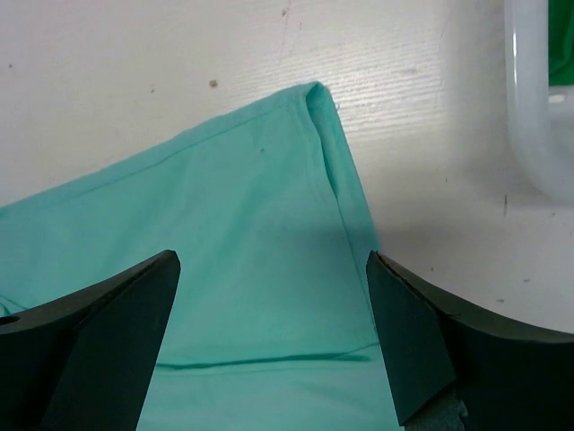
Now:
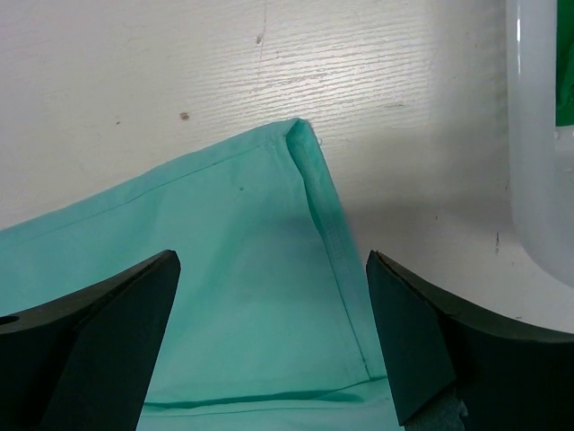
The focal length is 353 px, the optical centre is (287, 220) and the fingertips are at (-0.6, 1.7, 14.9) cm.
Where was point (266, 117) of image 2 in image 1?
[289, 84]
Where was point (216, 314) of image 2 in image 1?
[233, 275]
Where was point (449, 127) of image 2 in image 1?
[459, 92]
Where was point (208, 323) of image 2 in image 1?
[224, 284]
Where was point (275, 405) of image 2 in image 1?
[288, 366]
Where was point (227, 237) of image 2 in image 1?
[247, 197]
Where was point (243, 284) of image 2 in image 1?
[260, 245]
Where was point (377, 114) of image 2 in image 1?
[391, 80]
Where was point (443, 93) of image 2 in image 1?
[453, 60]
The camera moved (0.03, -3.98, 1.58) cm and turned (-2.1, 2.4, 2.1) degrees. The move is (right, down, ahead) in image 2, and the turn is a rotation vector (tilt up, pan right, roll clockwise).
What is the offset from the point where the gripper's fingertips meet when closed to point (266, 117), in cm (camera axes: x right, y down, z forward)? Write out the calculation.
Same point in image 1: (289, 84)
Lens distortion: small
With the camera's turn undone = (289, 84) rotated by (2.1, -2.4, -2.1) degrees = (269, 69)
Disparity in y = 69 - 117 = -48 px
Pixels from centre = 69 - 220 = -151 px
Depth = (focal length * move down - pixels from centre * move ahead) / disparity = (353 * (-3.98) - (-151) * 1.58) / (-48) = (-1404.94 - (-238.58)) / (-48) = -1166.36 / (-48) = 24.3 cm
Right of the camera = (x - centre x) * depth / focal length = (266 - 287) * 24.3 / 353 = -1.4 cm
Down from the camera = (y - centre y) * depth / focal length = (117 - 220) * 24.3 / 353 = -7.1 cm
Offset = (right, down, depth) - fingertips = (-1.4, -7.1, 24.3) - (-0.6, 1.7, 14.9) = (-0.8, -8.8, 9.4) cm
If I closed now, would that point be between the fingertips? no
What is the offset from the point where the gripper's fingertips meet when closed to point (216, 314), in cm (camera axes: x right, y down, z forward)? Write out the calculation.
Same point in image 1: (233, 275)
Lens distortion: small
With the camera's turn undone = (233, 275) rotated by (2.1, -2.4, -2.1) degrees = (220, 264)
Disparity in y = 264 - 314 = -50 px
Pixels from centre = 264 - 220 = 44 px
Depth = (focal length * move down - pixels from centre * move ahead) / disparity = (353 * (-3.98) - 44 * 1.58) / (-50) = (-1404.94 - 69.52) / (-50) = -1474.46 / (-50) = 29.5 cm
Right of the camera = (x - centre x) * depth / focal length = (216 - 287) * 29.5 / 353 = -5.9 cm
Down from the camera = (y - centre y) * depth / focal length = (314 - 220) * 29.5 / 353 = 7.9 cm
Offset = (right, down, depth) - fingertips = (-5.9, 7.9, 29.5) - (-0.6, 1.7, 14.9) = (-5.3, 6.2, 14.6) cm
If I closed now, would that point be between the fingertips? no
